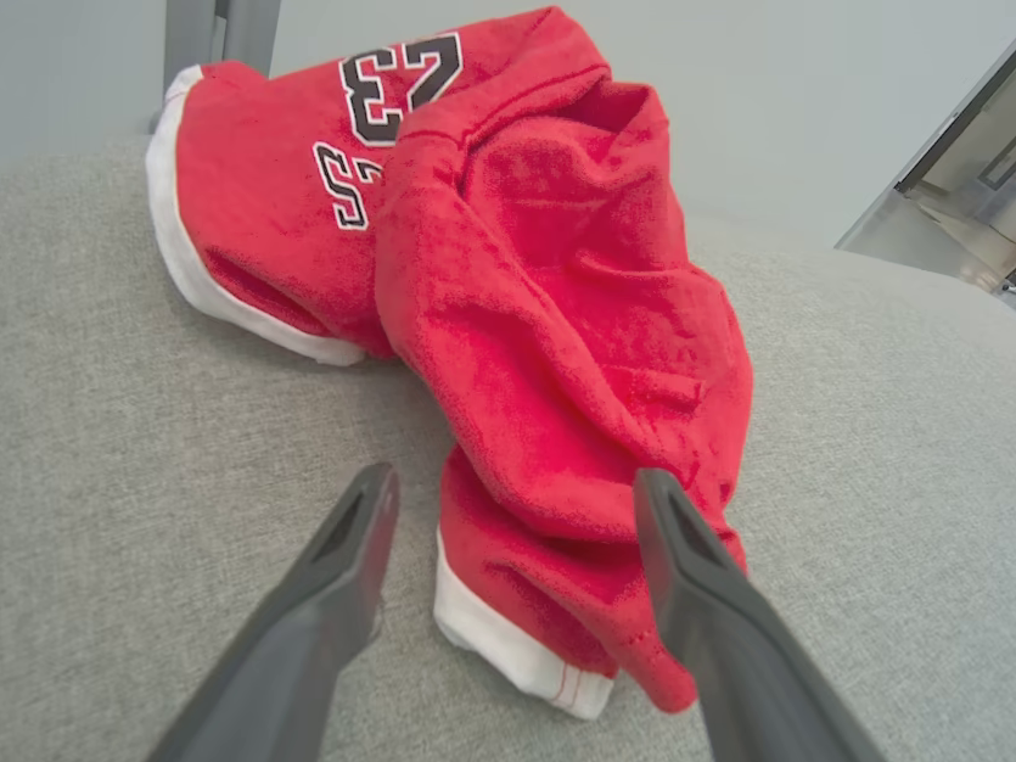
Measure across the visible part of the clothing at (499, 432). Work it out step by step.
Actual span: about 18.8 cm
Opposite edges: (367, 53), (598, 714)
Apparent span = sqrt((598 - 367)^2 + (714 - 53)^2) = 700 px
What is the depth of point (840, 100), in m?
0.769
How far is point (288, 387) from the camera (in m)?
0.179
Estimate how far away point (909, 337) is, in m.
0.418
